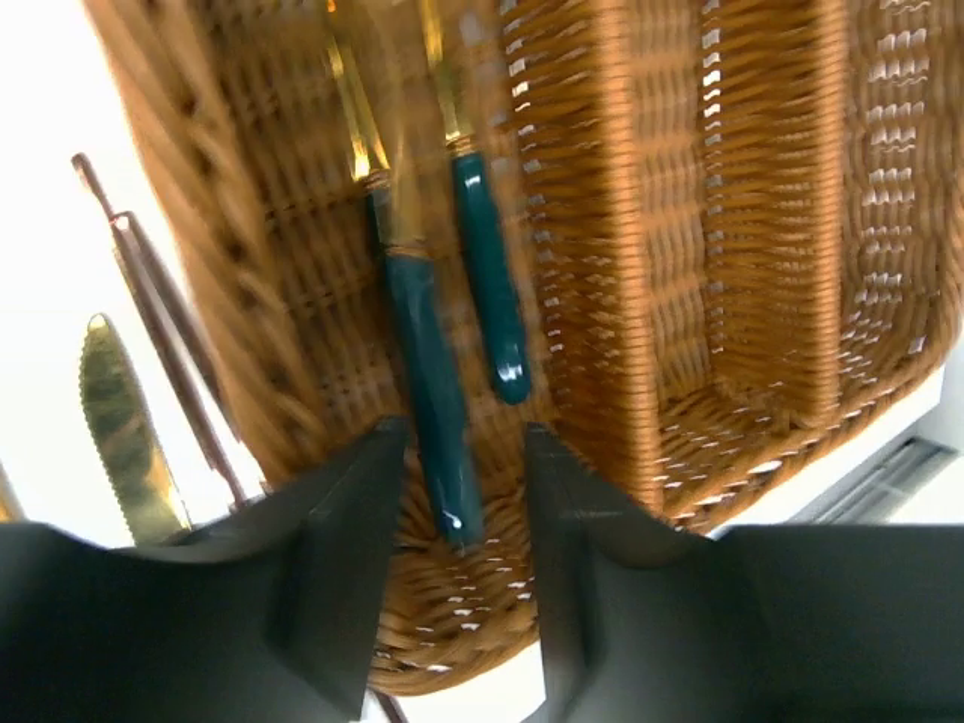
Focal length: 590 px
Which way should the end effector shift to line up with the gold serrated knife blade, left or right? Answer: left
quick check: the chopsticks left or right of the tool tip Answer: left
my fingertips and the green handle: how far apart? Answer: 0.03 metres
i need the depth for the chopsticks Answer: 0.16 metres
